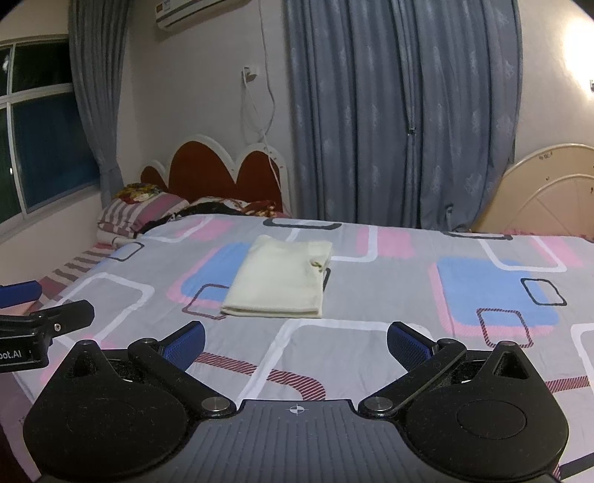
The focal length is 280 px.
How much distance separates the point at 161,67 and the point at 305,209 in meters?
1.59

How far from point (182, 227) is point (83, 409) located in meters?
0.93

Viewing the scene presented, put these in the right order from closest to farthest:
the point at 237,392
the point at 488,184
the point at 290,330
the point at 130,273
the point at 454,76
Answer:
the point at 237,392
the point at 290,330
the point at 130,273
the point at 454,76
the point at 488,184

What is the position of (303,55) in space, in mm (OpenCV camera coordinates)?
(37, -1144, 1255)

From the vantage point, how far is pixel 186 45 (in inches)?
56.57

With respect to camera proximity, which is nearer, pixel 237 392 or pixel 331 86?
pixel 237 392

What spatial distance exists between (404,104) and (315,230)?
1004 millimetres

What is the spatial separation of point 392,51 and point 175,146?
1.61m

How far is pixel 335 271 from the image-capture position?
633 mm

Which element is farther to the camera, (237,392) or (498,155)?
(498,155)

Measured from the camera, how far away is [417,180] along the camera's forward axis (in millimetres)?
1410

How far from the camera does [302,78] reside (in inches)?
52.02

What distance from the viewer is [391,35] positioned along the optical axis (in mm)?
1065

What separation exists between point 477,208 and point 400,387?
5.245ft

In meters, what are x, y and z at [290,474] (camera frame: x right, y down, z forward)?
(-0.001, 0.038, 0.037)

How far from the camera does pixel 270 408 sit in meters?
0.06

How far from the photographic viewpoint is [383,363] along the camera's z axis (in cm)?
39.1

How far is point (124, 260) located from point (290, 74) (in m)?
1.39

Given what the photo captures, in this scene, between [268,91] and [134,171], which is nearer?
[268,91]

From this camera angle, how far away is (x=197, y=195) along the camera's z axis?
1867mm

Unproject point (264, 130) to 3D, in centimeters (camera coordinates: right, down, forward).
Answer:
(-20.8, -80.6, 161.3)

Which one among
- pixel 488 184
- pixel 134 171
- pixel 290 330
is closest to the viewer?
pixel 290 330

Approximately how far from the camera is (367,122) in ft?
4.38
